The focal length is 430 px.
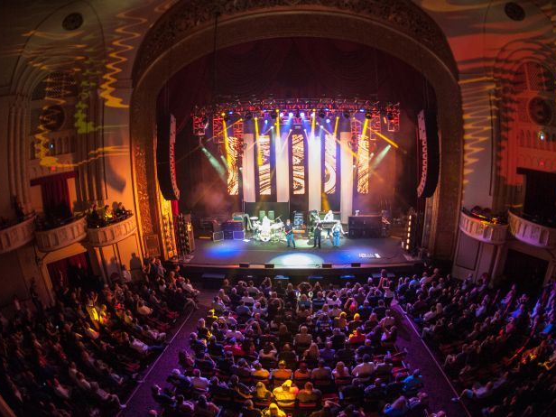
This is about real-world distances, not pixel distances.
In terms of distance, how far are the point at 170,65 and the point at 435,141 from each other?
906 centimetres

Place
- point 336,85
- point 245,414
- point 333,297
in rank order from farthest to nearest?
point 336,85 → point 333,297 → point 245,414

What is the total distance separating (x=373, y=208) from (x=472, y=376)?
10879 mm

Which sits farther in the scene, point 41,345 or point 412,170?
point 412,170

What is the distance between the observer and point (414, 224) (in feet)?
49.0

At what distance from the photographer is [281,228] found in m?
17.4

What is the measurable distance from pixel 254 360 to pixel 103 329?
389cm

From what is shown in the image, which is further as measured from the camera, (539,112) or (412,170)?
(412,170)

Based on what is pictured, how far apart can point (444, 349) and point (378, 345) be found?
1.57 metres

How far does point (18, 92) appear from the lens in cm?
1156

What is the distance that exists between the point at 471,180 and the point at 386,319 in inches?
249

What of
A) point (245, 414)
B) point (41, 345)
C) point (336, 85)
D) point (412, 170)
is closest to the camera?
point (245, 414)

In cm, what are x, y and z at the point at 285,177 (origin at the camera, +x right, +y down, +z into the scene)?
(35, -138, 1901)

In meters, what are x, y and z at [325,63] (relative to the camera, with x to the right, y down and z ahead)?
(1.64, -5.00, 14.74)

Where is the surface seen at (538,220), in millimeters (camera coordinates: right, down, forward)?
(7011, 328, 11369)

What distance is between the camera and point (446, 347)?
32.1 ft

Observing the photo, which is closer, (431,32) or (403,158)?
(431,32)

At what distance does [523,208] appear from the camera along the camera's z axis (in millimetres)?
12783

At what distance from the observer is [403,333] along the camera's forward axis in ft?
35.6

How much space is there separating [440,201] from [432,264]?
2103mm

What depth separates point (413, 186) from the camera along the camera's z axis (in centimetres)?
1840

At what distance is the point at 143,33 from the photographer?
12.9m

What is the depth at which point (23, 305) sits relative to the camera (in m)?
11.8
